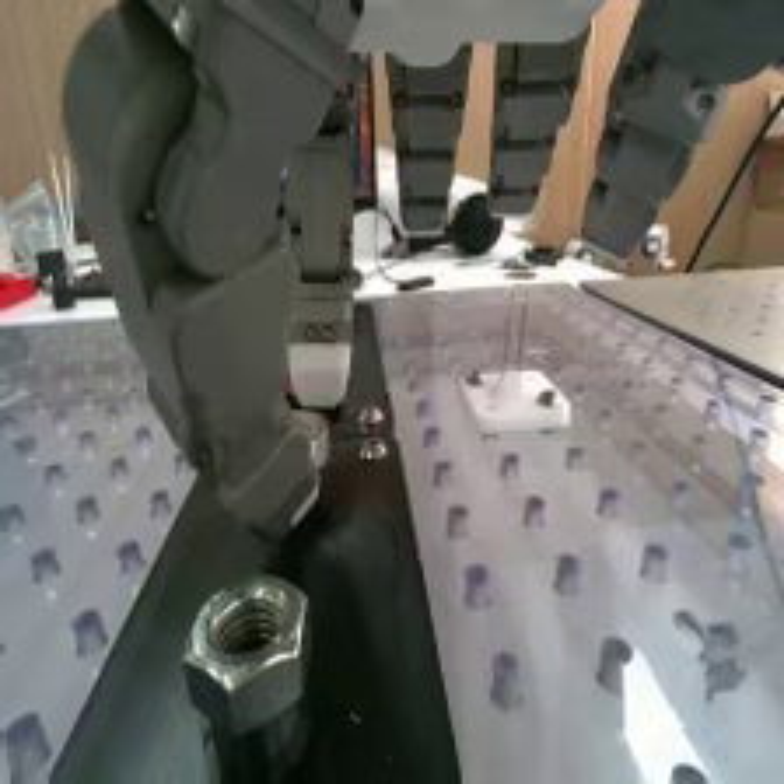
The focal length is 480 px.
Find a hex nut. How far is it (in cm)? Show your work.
Position in the image: (260, 666)
Endpoints: (187, 656), (306, 656)
Span in the image = 306 - 187 = 119 px
Actual span ≈ 1.8 cm
Depth = focal length * actual span / span in the image = 480 * 1.8 / 119 = 7.3 cm
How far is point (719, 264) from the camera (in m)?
2.743
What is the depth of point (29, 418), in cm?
22.6
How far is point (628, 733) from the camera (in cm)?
9.0
